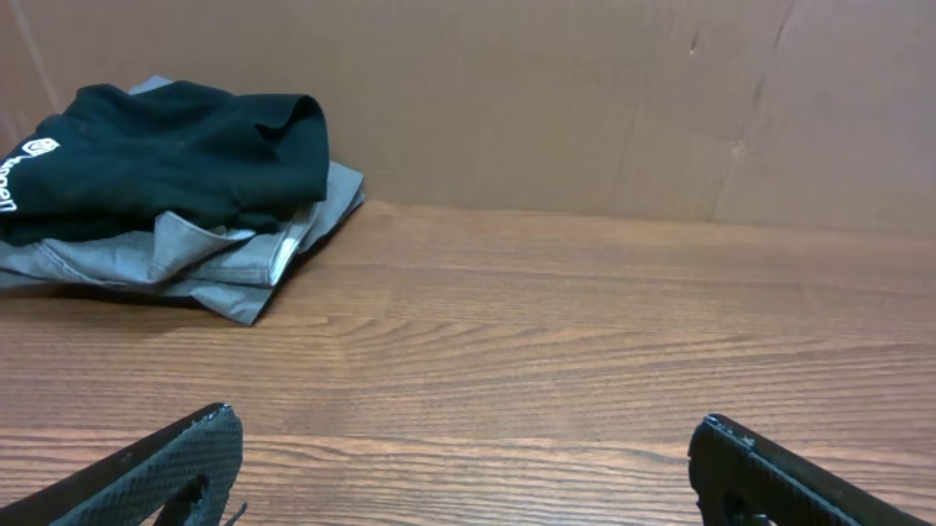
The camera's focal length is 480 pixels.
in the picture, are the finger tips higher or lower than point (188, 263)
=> In the picture, the finger tips appear lower than point (188, 263).
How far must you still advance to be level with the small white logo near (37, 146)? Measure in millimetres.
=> Still 292 millimetres.
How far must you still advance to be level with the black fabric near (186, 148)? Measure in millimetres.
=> Still 328 millimetres.
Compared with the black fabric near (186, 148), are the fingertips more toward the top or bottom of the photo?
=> The fingertips are closer to the bottom edge than the black fabric near (186, 148).
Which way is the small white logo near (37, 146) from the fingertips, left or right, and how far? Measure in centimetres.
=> I'd say 33.1 centimetres left.
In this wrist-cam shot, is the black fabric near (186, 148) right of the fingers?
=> no
